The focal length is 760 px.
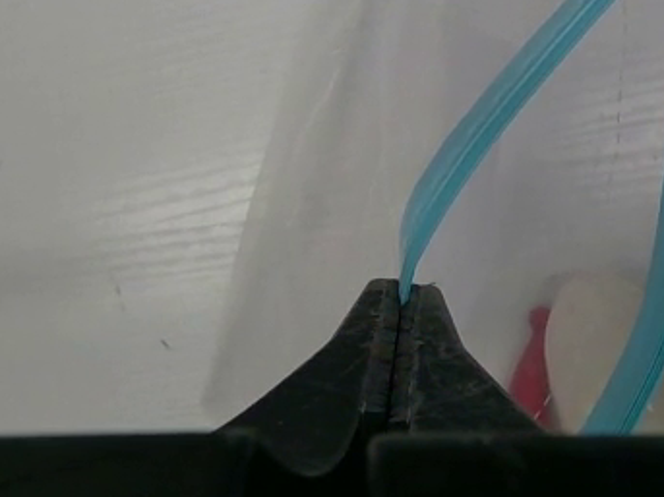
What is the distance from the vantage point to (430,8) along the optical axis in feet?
0.942

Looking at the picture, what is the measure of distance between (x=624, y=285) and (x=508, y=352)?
5.2cm

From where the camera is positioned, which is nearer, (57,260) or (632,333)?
(632,333)

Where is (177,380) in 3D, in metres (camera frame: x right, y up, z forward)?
(-0.061, -0.053, 0.319)

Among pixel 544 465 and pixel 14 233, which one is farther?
pixel 14 233

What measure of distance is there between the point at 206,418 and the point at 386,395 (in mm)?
239

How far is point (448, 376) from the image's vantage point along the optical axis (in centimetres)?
9.5

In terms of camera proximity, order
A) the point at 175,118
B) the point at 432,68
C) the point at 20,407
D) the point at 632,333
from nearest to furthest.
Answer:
the point at 632,333 → the point at 432,68 → the point at 175,118 → the point at 20,407

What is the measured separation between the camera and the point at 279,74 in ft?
0.985

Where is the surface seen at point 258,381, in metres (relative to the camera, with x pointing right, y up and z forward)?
(-0.028, -0.053, 0.313)

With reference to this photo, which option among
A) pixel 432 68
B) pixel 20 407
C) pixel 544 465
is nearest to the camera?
pixel 544 465

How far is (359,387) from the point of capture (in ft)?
0.305

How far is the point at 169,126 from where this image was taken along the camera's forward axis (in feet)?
1.018

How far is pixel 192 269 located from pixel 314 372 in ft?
0.724

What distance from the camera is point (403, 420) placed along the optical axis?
8.2 centimetres

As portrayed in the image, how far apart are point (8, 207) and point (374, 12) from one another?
6.61 inches

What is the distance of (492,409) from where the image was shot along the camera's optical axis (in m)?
0.084

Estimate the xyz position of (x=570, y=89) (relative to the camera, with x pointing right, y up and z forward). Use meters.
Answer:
(0.091, 0.061, 0.280)

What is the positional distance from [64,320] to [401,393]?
261 millimetres

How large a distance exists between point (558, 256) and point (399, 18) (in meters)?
0.111

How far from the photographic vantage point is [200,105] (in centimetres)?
30.7

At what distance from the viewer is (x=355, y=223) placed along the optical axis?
0.985 ft
